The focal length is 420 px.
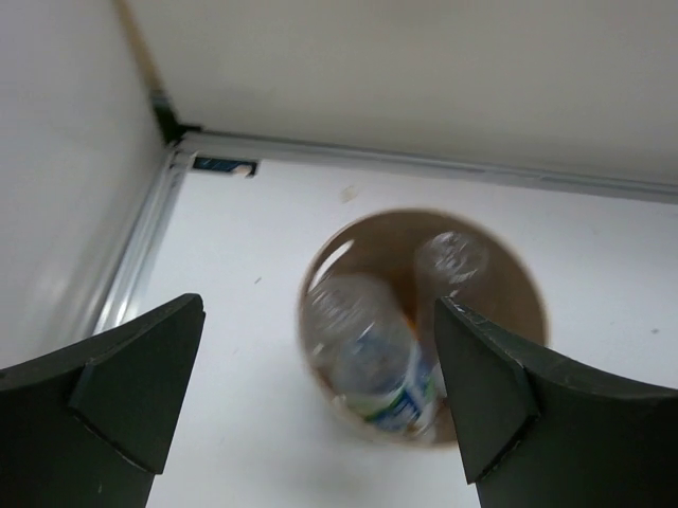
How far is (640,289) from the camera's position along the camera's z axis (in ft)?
1.924

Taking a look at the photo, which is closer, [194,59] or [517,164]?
[194,59]

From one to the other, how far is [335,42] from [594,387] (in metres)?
0.563

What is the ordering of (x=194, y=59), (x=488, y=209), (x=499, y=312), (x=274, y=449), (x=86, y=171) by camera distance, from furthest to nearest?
(x=488, y=209) > (x=194, y=59) > (x=86, y=171) > (x=274, y=449) > (x=499, y=312)

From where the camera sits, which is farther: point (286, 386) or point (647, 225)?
point (647, 225)

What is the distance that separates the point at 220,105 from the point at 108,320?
374 mm

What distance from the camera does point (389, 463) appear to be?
0.492 m

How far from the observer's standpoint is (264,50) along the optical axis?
0.566m

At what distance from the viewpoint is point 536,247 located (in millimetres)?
618

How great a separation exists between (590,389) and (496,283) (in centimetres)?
31.9

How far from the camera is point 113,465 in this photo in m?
0.090

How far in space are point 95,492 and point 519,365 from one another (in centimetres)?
9.1

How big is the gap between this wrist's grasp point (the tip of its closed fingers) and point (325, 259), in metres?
0.208

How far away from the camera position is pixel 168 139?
29.38 inches

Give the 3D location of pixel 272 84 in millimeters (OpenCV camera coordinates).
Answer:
(-87, -259, 618)

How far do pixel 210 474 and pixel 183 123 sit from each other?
55.8cm

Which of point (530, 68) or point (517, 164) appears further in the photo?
point (517, 164)

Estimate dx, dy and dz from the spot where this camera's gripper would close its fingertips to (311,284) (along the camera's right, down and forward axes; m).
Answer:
(-0.010, 0.005, 0.197)

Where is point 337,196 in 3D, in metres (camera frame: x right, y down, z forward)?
(0.010, -0.098, 0.661)

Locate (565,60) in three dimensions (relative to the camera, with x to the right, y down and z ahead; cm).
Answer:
(29.2, -24.6, 51.2)

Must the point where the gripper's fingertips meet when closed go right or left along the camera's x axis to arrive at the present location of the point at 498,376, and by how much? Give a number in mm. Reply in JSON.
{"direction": "right", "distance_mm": 43}

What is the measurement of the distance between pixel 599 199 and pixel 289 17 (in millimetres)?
539

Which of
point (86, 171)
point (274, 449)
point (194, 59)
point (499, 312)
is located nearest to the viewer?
point (499, 312)

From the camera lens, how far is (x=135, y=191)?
666 millimetres

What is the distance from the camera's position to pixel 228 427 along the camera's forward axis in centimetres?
51.0

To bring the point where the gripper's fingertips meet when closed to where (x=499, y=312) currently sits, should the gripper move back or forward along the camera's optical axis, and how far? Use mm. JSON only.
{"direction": "forward", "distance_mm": 219}

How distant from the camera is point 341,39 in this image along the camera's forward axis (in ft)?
1.757
